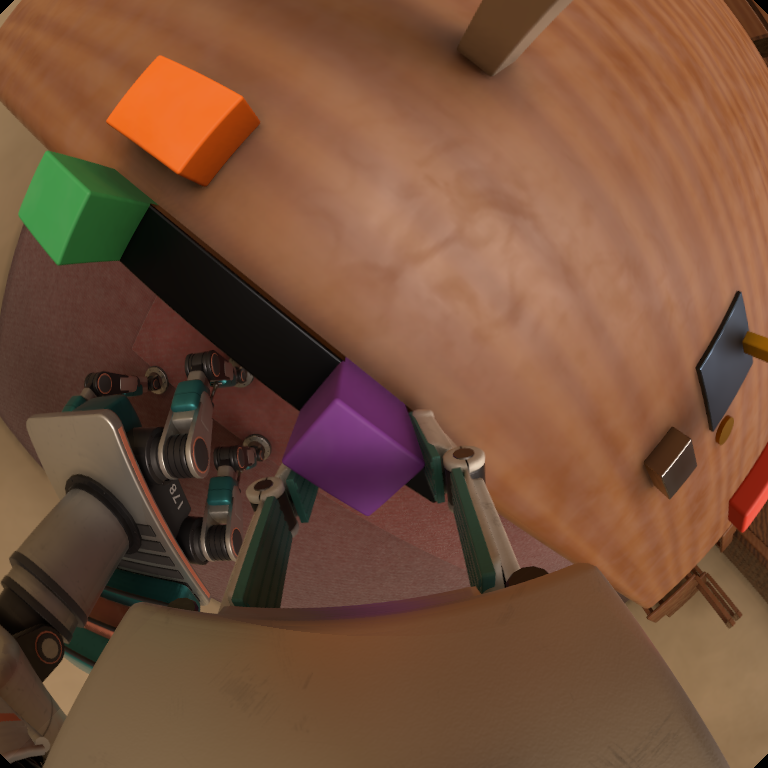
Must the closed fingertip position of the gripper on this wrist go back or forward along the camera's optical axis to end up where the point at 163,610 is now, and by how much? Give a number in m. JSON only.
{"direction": "back", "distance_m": 0.126}

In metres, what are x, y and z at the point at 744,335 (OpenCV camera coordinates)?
(0.413, -0.056, 0.196)

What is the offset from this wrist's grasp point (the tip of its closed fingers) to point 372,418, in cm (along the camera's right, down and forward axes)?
(0.4, -2.2, -3.6)

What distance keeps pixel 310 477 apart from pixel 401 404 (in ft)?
0.246

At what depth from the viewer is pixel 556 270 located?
6.85 inches

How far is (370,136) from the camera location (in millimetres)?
141

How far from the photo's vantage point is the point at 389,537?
1.188m

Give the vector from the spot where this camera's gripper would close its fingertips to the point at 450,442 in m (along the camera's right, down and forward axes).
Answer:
(0.039, -0.010, -0.029)

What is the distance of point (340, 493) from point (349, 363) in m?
0.071

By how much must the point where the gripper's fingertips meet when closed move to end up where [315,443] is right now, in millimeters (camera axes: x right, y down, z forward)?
(-19, -12, -41)

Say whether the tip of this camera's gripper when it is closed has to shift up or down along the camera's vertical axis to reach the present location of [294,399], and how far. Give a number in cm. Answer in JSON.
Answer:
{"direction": "up", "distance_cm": 2.8}

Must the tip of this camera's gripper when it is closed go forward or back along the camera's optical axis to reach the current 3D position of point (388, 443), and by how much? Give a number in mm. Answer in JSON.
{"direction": "back", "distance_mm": 38}

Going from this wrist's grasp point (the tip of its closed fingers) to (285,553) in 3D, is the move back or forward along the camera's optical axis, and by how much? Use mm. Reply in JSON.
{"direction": "back", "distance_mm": 60}

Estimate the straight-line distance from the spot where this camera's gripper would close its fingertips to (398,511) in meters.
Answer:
1.054

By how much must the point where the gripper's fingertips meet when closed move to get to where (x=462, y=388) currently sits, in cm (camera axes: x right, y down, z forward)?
(5.8, -3.4, 2.8)

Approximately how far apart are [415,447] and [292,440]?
55 mm

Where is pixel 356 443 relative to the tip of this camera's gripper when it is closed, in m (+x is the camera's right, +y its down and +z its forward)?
(-0.002, -0.012, -0.040)

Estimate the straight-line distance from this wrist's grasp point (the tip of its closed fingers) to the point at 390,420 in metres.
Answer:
0.030

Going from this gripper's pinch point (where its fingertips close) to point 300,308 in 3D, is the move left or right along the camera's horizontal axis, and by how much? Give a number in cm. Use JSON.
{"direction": "left", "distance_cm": 3.8}

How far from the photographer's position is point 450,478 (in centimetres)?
11.7
